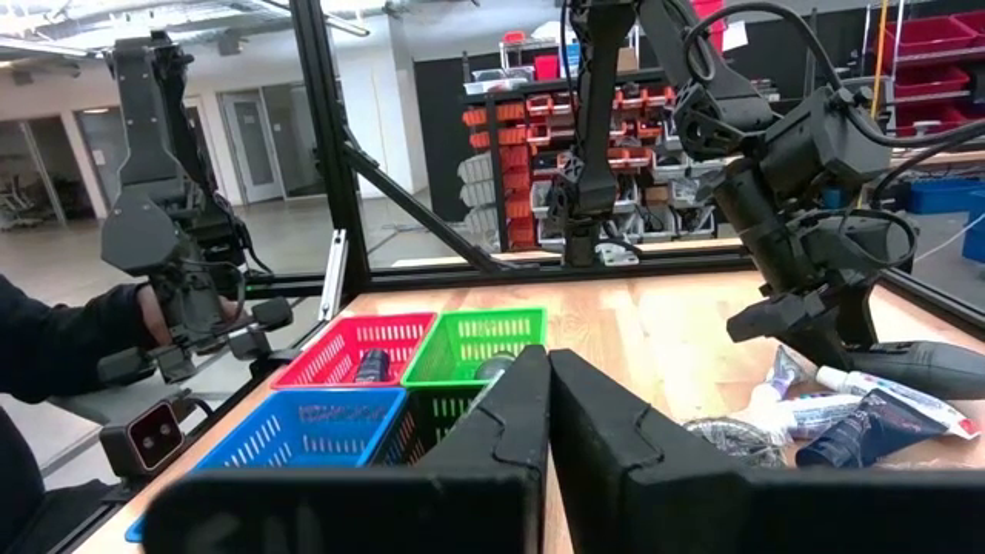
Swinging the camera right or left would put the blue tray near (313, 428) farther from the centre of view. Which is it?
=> right
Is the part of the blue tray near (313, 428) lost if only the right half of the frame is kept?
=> yes
